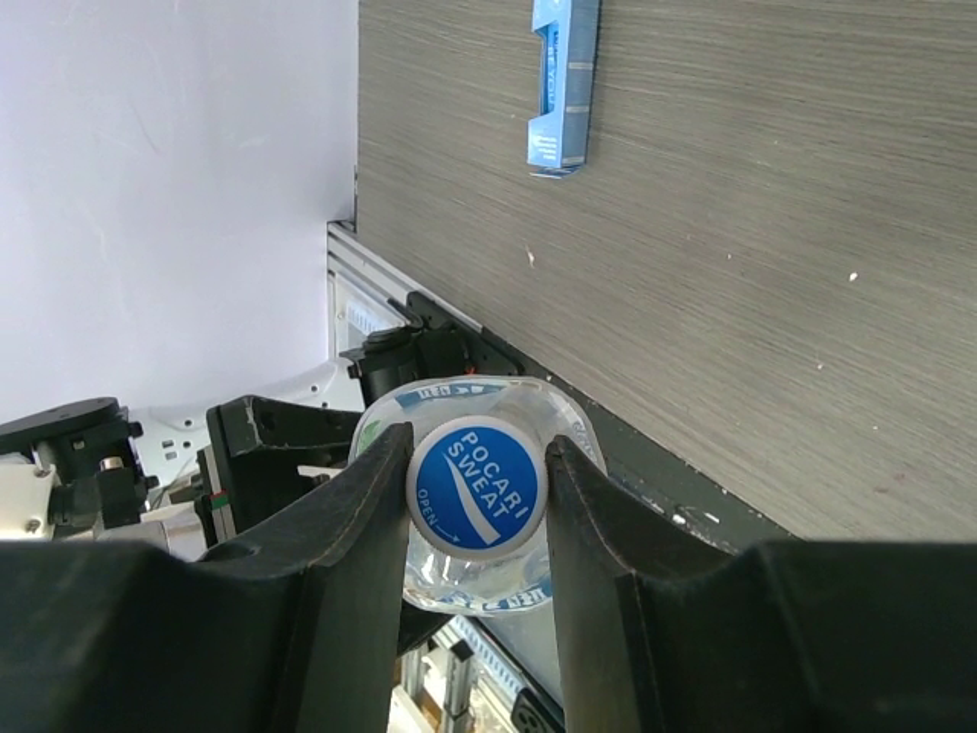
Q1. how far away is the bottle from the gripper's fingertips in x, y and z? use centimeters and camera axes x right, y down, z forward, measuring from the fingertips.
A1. [0.1, -0.5, -2.6]

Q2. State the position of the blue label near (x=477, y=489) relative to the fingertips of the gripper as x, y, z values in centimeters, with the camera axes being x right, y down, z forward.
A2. [0.0, 0.7, -2.8]

